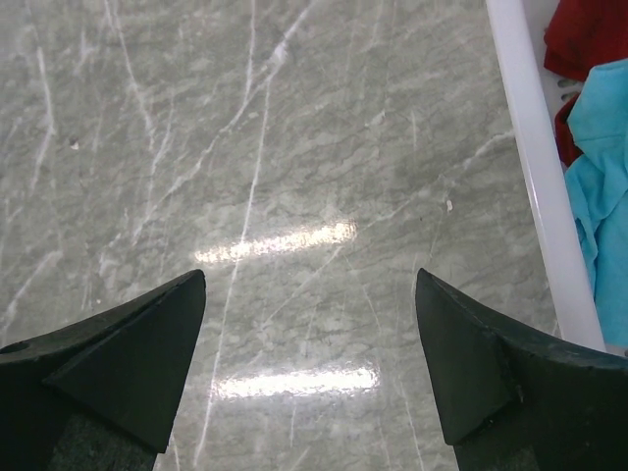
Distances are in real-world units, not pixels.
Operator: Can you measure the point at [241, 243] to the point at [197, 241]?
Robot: It comes to 44 mm.
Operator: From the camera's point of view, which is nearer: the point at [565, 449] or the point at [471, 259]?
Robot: The point at [565, 449] is the nearer one.
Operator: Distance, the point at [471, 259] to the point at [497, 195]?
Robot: Somewhere around 46 mm.
